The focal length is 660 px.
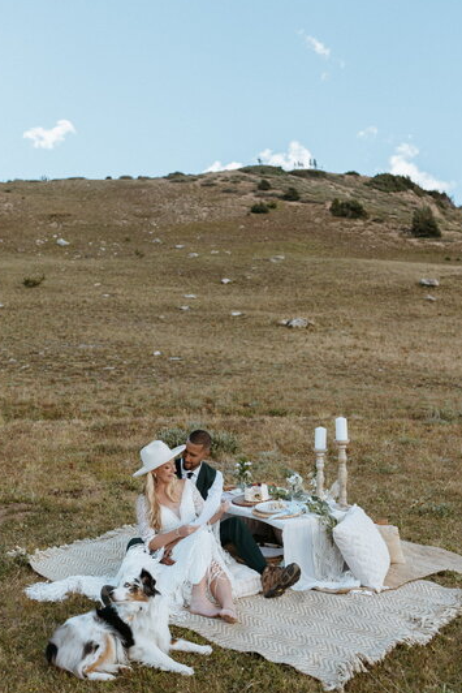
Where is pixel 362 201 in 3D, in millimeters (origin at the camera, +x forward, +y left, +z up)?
(60974, -12168, 13433)

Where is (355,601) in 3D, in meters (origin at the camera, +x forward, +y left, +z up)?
(6.08, -1.16, -2.36)

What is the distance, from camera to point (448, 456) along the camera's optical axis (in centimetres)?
1180

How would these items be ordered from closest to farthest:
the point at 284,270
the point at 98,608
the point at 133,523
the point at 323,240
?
1. the point at 98,608
2. the point at 133,523
3. the point at 284,270
4. the point at 323,240

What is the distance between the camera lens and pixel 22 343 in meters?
24.1

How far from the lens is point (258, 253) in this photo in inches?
1640

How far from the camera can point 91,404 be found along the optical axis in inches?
644

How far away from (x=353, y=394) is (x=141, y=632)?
45.4ft

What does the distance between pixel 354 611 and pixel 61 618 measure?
2593 millimetres

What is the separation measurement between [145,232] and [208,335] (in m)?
22.3

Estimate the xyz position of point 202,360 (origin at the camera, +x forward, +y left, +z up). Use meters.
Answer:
(22.25, 0.96, -0.46)

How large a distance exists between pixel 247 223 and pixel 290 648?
45.3m

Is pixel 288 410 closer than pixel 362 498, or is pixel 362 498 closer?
pixel 362 498

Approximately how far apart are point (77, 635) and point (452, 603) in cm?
338

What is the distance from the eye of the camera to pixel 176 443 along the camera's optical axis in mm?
11935

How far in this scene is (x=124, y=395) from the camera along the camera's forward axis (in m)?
17.3

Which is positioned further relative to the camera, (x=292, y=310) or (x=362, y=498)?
(x=292, y=310)

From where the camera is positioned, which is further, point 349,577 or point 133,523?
point 133,523

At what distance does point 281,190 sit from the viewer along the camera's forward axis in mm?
59918

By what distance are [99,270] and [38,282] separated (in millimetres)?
4707

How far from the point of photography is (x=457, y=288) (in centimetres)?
3464

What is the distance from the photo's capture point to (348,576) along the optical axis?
21.3ft

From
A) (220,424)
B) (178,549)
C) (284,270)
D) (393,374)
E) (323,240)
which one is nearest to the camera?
(178,549)
